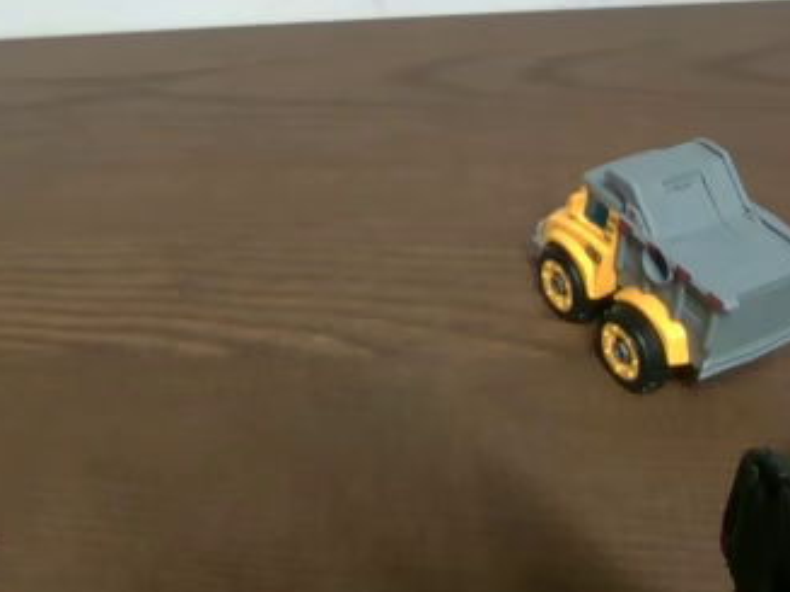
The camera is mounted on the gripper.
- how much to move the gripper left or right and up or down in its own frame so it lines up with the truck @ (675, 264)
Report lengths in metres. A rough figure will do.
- 0.11 meters right / 0.06 meters down
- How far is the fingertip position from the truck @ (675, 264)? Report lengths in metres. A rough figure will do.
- 0.21 meters
